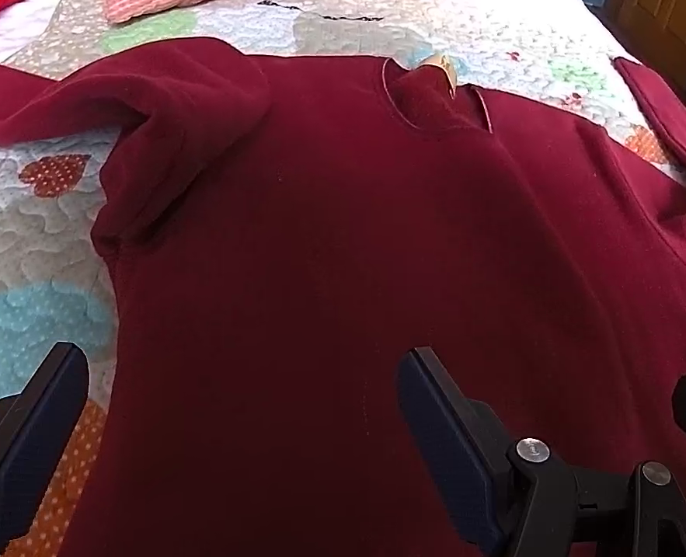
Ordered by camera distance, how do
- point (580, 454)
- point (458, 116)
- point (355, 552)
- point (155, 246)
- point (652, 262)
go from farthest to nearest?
point (458, 116) > point (652, 262) > point (155, 246) > point (580, 454) > point (355, 552)

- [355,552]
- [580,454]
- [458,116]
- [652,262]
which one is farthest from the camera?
[458,116]

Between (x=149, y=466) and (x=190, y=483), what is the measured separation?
0.051 ft

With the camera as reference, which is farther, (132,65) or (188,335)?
(132,65)

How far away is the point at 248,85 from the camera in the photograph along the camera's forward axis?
24.8 cm

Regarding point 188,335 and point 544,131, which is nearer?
point 188,335

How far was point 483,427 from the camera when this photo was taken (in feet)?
0.296

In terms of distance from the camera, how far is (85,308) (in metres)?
0.190

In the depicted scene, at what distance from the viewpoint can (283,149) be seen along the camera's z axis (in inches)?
9.86

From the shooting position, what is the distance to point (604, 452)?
167mm

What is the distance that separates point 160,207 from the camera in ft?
0.642

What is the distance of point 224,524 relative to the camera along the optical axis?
14.0 centimetres

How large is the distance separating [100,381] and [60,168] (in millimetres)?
144

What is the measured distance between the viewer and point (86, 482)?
13.8 cm

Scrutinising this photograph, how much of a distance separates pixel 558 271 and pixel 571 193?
0.078 meters

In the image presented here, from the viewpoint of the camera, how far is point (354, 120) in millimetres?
280

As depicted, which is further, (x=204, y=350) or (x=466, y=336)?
(x=466, y=336)

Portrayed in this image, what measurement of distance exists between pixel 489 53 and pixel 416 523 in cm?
40.7

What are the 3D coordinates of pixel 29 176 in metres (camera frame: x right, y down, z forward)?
(-0.183, -0.058, 0.233)

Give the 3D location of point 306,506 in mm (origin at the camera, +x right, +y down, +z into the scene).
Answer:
(-9, 77, 148)

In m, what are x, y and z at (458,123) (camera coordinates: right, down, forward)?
(0.076, -0.095, 0.286)

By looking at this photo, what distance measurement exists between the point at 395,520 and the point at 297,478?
37 mm

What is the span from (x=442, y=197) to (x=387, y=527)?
165 millimetres
